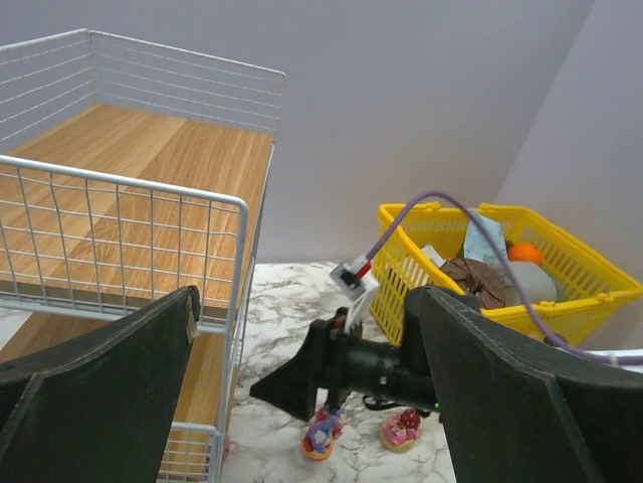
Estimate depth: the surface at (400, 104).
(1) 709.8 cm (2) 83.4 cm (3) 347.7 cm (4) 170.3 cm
(2) 83.4 cm

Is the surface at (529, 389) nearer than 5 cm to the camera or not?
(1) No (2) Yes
(1) No

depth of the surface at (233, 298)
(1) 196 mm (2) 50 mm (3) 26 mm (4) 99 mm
(1) 196 mm

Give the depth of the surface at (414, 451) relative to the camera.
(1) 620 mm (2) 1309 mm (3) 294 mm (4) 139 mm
(1) 620 mm

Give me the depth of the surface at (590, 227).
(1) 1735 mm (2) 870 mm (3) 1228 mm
(2) 870 mm

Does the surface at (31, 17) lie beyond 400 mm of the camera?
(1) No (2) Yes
(2) Yes

